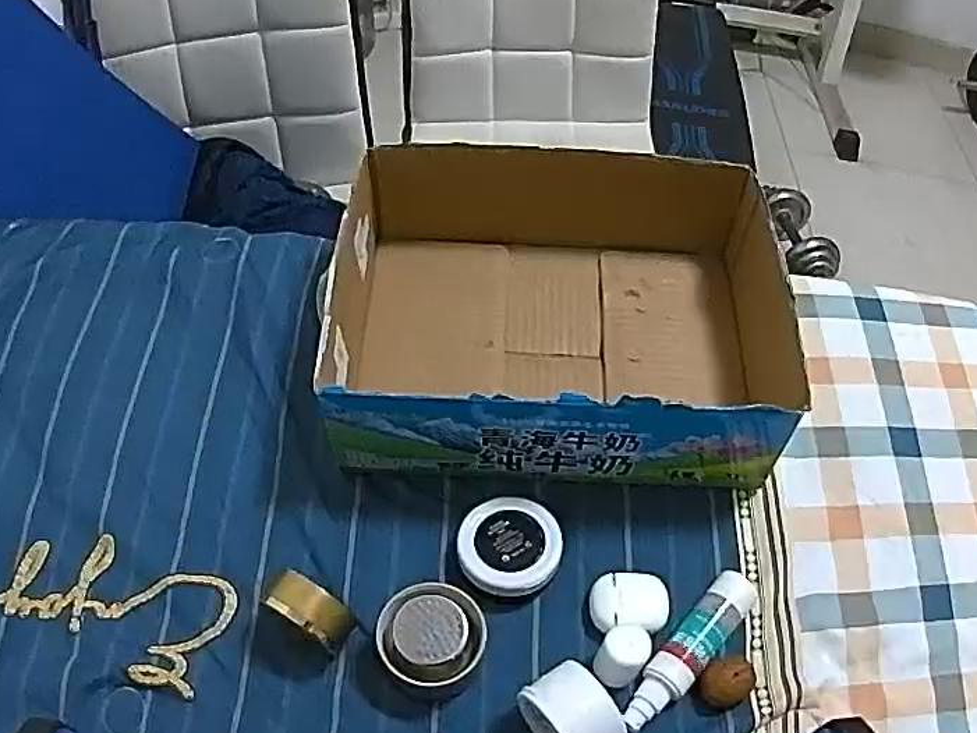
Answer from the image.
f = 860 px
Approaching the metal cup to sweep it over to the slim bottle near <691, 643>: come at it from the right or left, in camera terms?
left
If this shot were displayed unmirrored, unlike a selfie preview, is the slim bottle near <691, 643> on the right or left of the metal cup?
right
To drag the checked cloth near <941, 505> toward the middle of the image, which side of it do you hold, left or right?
left
